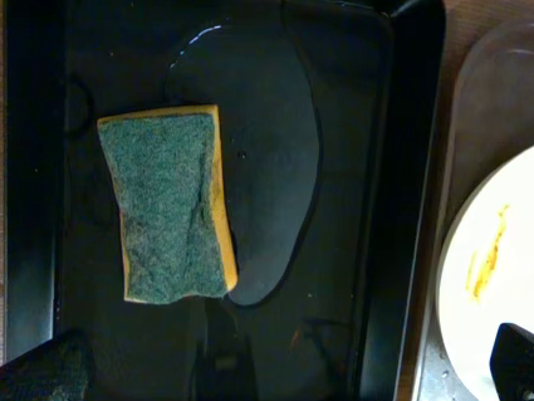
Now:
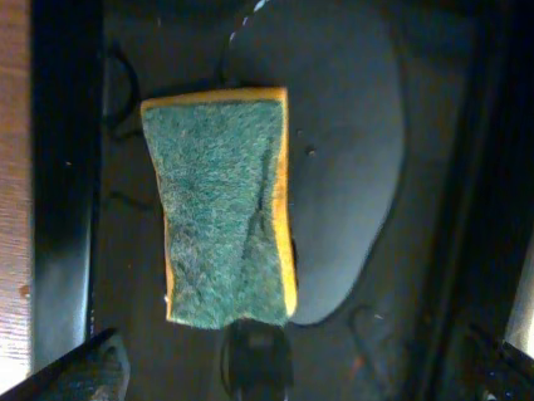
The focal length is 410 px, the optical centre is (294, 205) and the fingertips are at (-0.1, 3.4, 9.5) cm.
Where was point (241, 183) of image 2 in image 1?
[182, 180]
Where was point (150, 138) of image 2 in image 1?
[105, 147]
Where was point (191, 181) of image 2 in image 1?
[141, 180]
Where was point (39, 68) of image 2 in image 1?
[13, 92]
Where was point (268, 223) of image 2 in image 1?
[206, 212]
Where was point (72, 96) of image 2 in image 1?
[39, 115]
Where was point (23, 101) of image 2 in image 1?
out of view
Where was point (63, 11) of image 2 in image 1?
[32, 47]
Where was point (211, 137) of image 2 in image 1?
[156, 144]
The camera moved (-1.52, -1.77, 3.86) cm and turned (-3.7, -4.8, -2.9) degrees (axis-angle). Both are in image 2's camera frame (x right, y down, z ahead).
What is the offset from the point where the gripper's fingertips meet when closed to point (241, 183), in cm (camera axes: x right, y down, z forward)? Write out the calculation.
Match in image 1: (182, 180)
Lens distortion: small
Without the rotation = (182, 180) rotated by (3.7, 4.8, 2.9) degrees = (220, 149)
Parallax in y = 149 - 183 = -34 px
Pixels from centre = 149 - 205 = -56 px
Depth = (focal length * move down - pixels from centre * move ahead) / parallax = (410 * (-1.77) - (-56) * 3.86) / (-34) = (-725.7 - (-216.16)) / (-34) = -509.54 / (-34) = 15.0 cm
Right of the camera = (x - centre x) * depth / focal length = (241 - 294) * 15.0 / 410 = -1.9 cm
Down from the camera = (y - centre y) * depth / focal length = (183 - 205) * 15.0 / 410 = -0.8 cm
From the fingertips = (right, down, depth) - fingertips = (-1.9, -0.8, 15.0) - (-0.1, 3.4, 9.5) = (-1.8, -4.2, 5.5) cm
If I closed now, would that point be between the fingertips? no
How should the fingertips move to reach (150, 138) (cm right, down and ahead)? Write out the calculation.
Match in image 1: (105, 147)
Lens distortion: small
Without the rotation = (105, 147) rotated by (3.7, 4.8, 2.9) degrees = (147, 114)
Parallax in y = 114 - 138 = -24 px
Pixels from centre = 114 - 205 = -91 px
Depth = (focal length * move down - pixels from centre * move ahead) / parallax = (410 * (-1.77) - (-91) * 3.86) / (-24) = (-725.7 - (-351.26)) / (-24) = -374.44 / (-24) = 15.6 cm
Right of the camera = (x - centre x) * depth / focal length = (150 - 294) * 15.6 / 410 = -5.5 cm
Down from the camera = (y - centre y) * depth / focal length = (138 - 205) * 15.6 / 410 = -2.5 cm
From the fingertips = (right, down, depth) - fingertips = (-5.5, -2.5, 15.6) - (-0.1, 3.4, 9.5) = (-5.4, -5.9, 6.1) cm
If I closed now, would that point be between the fingertips? no
